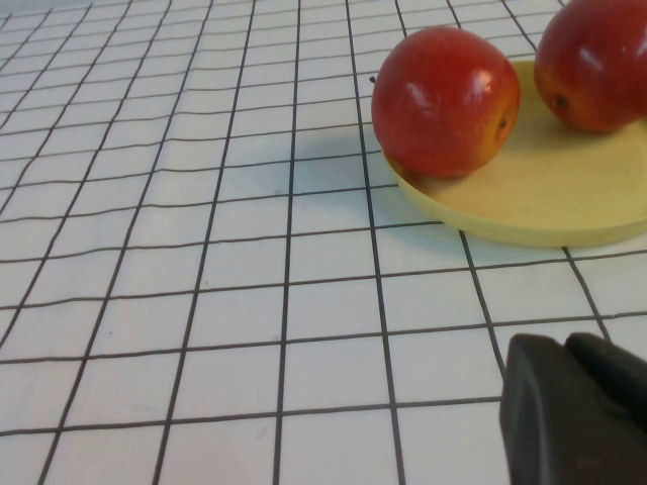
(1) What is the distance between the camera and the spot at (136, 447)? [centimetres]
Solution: Roughly 26.1 centimeters.
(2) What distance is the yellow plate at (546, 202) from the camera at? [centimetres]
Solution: Roughly 34.2 centimeters.
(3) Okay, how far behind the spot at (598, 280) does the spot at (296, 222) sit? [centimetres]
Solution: Roughly 6.4 centimeters.
